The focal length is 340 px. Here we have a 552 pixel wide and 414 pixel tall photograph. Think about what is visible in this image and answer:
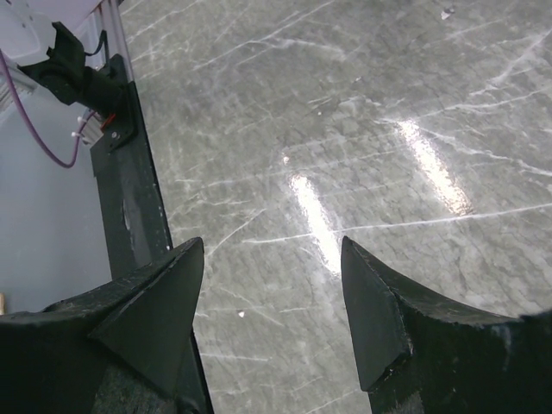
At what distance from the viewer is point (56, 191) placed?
2.108 ft

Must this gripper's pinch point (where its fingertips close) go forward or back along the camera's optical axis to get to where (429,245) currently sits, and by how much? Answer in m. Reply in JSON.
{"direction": "forward", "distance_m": 0.153}

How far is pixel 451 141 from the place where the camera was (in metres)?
0.313

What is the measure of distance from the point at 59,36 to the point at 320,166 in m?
0.420

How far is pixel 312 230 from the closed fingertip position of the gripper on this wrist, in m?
0.216

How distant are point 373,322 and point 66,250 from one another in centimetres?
62.9

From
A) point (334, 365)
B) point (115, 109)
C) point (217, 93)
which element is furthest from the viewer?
point (115, 109)

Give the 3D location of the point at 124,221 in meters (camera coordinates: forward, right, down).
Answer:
(0.513, -0.240, 0.024)

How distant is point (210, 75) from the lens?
0.500 m

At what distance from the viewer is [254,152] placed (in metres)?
0.425

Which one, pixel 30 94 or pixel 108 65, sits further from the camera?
pixel 30 94

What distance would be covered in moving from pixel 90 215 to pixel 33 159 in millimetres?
291

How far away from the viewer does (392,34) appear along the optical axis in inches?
14.51

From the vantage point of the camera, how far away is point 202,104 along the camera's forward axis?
1.617ft

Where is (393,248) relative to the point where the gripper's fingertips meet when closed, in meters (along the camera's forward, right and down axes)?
(0.168, 0.109, 0.022)

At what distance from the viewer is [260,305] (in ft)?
1.219

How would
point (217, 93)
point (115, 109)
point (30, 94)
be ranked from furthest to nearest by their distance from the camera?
point (30, 94), point (115, 109), point (217, 93)

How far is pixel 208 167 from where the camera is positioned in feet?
1.502

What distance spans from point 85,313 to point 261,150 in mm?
362

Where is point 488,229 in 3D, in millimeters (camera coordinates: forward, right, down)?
(283, 173, 21)

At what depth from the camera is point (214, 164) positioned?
45.4cm

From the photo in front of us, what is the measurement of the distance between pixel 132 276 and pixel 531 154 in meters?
0.316

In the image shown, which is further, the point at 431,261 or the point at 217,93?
the point at 217,93

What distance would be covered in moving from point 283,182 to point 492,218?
0.692 ft

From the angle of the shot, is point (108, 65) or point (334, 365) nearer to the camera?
point (334, 365)

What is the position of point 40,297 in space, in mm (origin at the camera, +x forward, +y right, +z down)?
(589, -426, 161)

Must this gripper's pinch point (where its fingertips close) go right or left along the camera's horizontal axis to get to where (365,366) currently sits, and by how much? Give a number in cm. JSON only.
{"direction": "right", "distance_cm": 3.1}
